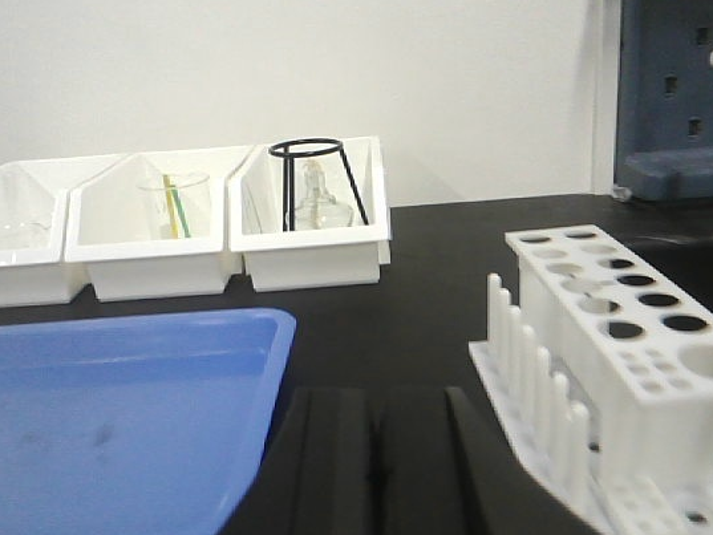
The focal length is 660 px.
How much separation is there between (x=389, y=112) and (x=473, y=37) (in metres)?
0.141

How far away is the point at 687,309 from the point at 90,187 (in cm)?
57.1

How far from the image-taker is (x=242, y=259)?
708 mm

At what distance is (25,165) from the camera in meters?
0.850

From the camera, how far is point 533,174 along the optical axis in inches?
35.27

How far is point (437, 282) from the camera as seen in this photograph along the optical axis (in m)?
0.655

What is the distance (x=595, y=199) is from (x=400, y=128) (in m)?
0.276

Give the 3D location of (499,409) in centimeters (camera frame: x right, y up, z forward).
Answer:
(9.6, -9.5, 43.7)

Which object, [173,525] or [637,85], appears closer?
[173,525]

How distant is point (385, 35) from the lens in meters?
0.836

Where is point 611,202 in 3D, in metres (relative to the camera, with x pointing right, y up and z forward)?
(0.331, 0.084, 0.846)

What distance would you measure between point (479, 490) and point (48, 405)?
49.0cm

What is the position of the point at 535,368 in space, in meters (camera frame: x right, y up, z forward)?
(0.106, -0.060, 0.388)

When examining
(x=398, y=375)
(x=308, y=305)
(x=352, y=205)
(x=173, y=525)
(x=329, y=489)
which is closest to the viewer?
(x=329, y=489)

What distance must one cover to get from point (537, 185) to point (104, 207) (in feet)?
1.812

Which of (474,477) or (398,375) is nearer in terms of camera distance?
(474,477)

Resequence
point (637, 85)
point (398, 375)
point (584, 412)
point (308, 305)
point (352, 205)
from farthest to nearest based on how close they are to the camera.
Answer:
point (637, 85) > point (352, 205) > point (308, 305) > point (398, 375) > point (584, 412)

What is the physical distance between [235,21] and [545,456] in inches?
26.53

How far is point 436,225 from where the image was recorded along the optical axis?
822mm

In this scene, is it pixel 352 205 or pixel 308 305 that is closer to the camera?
pixel 308 305

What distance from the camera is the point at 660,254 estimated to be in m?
0.702

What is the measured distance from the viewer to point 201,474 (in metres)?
0.406

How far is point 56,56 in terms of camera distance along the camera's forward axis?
86.0cm
